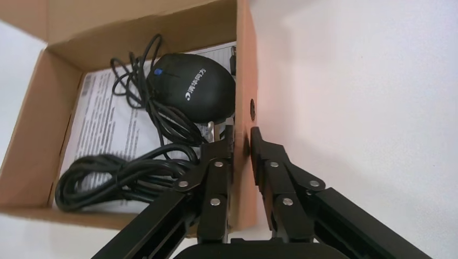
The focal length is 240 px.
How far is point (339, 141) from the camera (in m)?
0.180
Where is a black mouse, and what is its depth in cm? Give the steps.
Location: (193, 83)
Edges: (180, 110), (211, 59)
Span in pixels = sqrt((211 - 180)^2 + (110 - 59)^2) = 60 px
Real span: about 5.2 cm
Distance from the camera = focal length * real span / span in pixels = 240 * 5.2 / 60 = 20.8 cm
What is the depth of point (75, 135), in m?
0.270
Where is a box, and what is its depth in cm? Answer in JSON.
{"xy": [93, 29], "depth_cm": 23.8}
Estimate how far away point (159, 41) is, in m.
0.241
